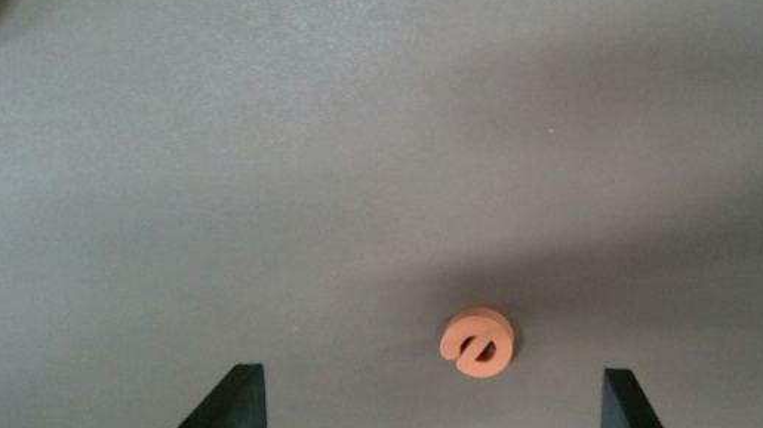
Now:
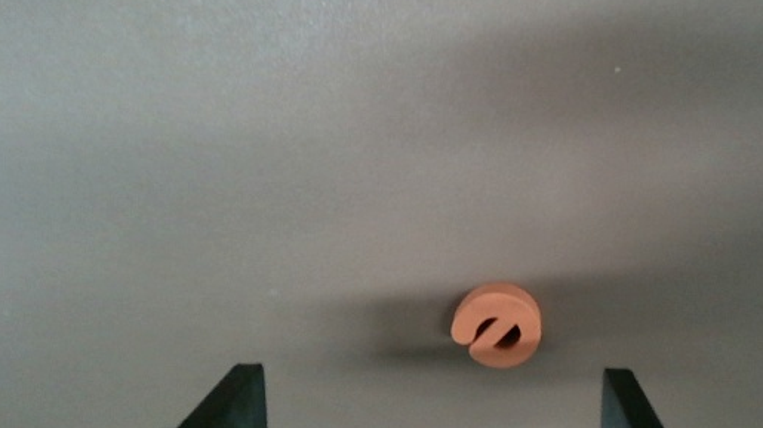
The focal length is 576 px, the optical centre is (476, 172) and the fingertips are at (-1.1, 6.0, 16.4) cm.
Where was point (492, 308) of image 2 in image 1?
[472, 329]
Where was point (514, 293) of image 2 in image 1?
[490, 316]
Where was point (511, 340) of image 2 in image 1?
[489, 354]
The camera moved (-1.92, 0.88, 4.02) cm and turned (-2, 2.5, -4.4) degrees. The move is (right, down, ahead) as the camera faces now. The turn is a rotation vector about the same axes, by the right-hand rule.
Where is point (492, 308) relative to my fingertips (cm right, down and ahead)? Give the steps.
Match in image 1: (472, 329)
Lens distortion: small
Without the rotation = (472, 329) rotated by (2, -2.5, 4.4) degrees = (436, 306)
Shift in x = 436 - 492 = -56 px
Pixels from centre = 436 - 476 = -40 px
Depth = (focal length * move right - pixels from centre * move ahead) / shift = (576 * (-1.92) - (-40) * 4.02) / (-56) = (-1105.92 - (-160.8)) / (-56) = -945.12 / (-56) = 16.9 cm
Right of the camera = (x - centre x) * depth / focal length = (492 - 476) * 16.9 / 576 = 0.5 cm
Down from the camera = (y - centre y) * depth / focal length = (308 - 172) * 16.9 / 576 = 4.0 cm
Offset = (right, down, depth) - fingertips = (0.5, 4.0, 16.9) - (-1.1, 6.0, 16.4) = (1.6, -2.0, 0.5) cm
Between the fingers? no
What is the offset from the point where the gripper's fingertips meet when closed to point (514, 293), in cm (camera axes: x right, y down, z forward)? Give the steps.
Match in image 1: (490, 316)
Lens distortion: small
Without the rotation = (490, 316) rotated by (2, -2.5, 4.4) degrees = (455, 295)
Shift in x = 455 - 514 = -59 px
Pixels from centre = 455 - 476 = -21 px
Depth = (focal length * move right - pixels from centre * move ahead) / shift = (576 * (-1.92) - (-21) * 4.02) / (-59) = (-1105.92 - (-84.42)) / (-59) = -1021.5 / (-59) = 17.3 cm
Right of the camera = (x - centre x) * depth / focal length = (514 - 476) * 17.3 / 576 = 1.1 cm
Down from the camera = (y - centre y) * depth / focal length = (293 - 172) * 17.3 / 576 = 3.6 cm
Offset = (right, down, depth) - fingertips = (1.1, 3.6, 17.3) - (-1.1, 6.0, 16.4) = (2.2, -2.4, 0.9) cm
Between the fingers? no
